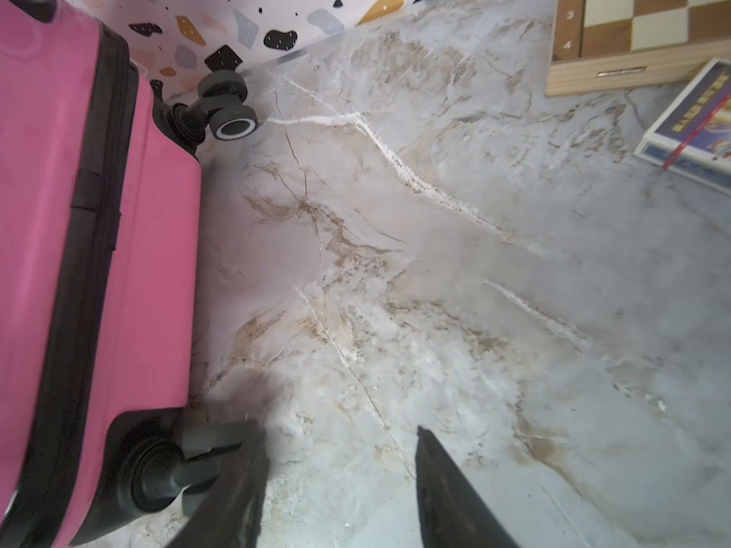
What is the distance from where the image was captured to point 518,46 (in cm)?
27.2

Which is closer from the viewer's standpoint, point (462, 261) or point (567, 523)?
point (567, 523)

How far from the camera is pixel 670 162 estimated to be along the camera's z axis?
0.203 metres

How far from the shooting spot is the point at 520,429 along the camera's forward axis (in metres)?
0.194

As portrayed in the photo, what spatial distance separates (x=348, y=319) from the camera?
252 mm

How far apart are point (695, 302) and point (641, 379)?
50 millimetres

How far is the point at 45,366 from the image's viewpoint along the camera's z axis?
158 millimetres

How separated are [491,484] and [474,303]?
0.103 metres

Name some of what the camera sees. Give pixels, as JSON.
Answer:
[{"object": "blue box", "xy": [715, 119]}]

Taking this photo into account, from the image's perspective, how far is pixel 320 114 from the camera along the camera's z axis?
0.333m

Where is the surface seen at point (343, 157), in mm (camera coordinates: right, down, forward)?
(-23, -108, 304)

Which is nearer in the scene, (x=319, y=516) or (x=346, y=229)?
(x=319, y=516)

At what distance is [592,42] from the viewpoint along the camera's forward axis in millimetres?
218

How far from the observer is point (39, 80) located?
0.595 ft

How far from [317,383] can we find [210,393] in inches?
4.47

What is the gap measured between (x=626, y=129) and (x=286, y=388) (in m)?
0.305

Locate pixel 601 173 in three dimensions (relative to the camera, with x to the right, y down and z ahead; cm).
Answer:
(15.8, -6.3, 22.1)
